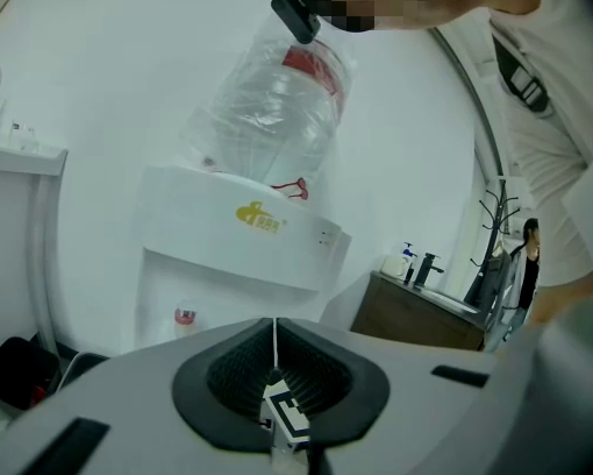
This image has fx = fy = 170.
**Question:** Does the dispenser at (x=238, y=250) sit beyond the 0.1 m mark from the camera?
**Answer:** yes

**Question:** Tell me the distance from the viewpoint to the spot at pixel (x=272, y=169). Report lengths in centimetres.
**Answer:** The depth is 27.1 cm.

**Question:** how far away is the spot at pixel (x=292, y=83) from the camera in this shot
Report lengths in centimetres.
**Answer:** I'd estimate 23.2 cm.

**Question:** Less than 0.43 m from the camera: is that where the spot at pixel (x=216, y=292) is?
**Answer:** yes

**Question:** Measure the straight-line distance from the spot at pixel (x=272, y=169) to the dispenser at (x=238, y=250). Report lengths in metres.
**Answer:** Best guess: 0.146 m.

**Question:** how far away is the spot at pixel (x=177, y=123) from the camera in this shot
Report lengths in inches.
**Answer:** Maybe 13.7 in.

